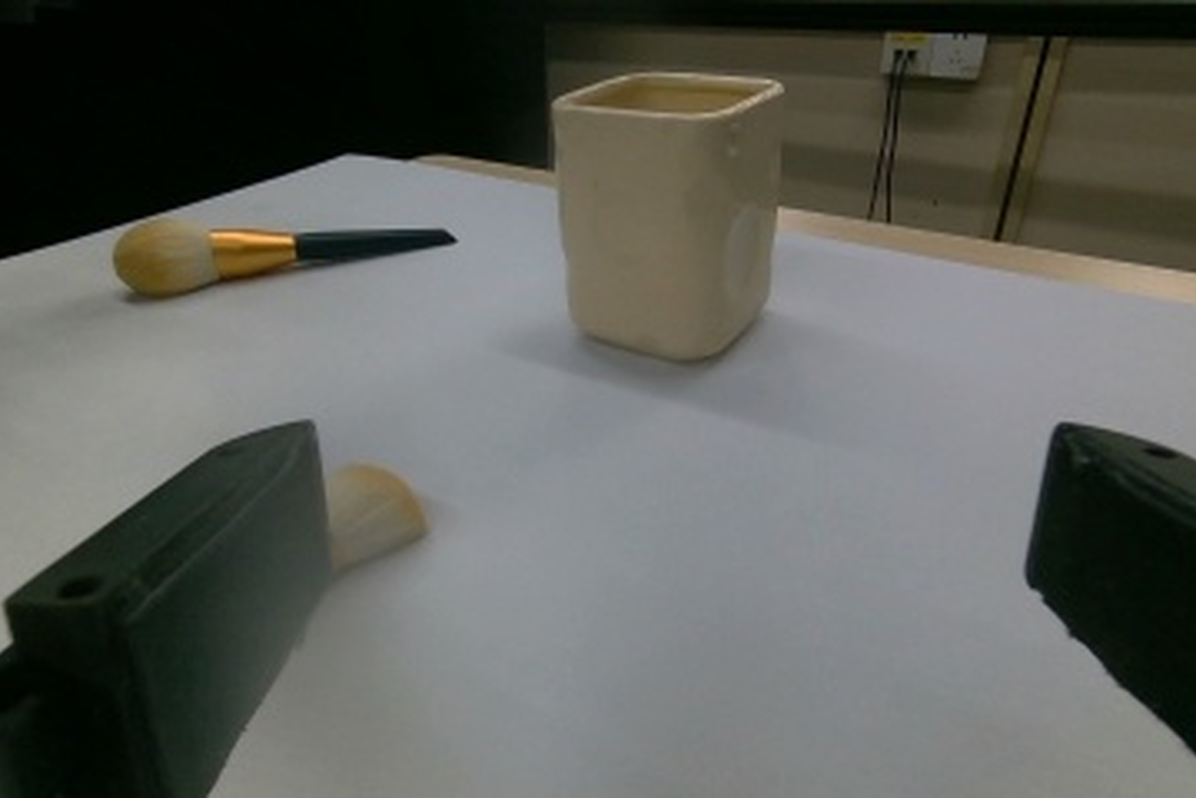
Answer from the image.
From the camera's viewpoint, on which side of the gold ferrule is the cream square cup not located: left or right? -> Left.
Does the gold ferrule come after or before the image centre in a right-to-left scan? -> After.
